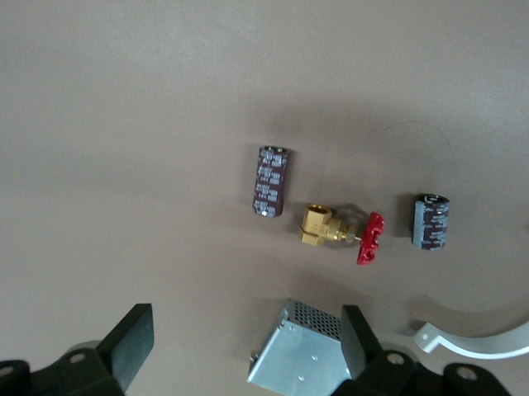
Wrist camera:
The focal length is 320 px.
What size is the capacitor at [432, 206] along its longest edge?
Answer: About 5.3 cm.
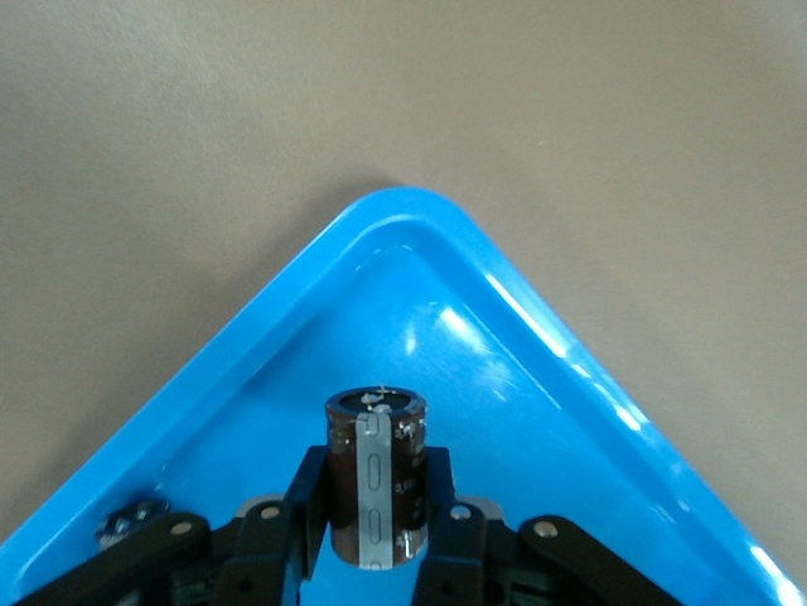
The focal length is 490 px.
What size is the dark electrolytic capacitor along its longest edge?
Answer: About 5.1 cm.
